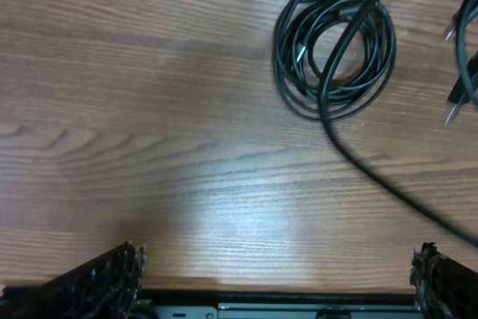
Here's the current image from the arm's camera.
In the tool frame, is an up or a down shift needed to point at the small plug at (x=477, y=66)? Up.
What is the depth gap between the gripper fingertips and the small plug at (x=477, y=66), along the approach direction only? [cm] Approx. 22.0 centimetres.
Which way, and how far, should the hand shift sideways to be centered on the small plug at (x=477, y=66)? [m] Right: 0.193 metres.
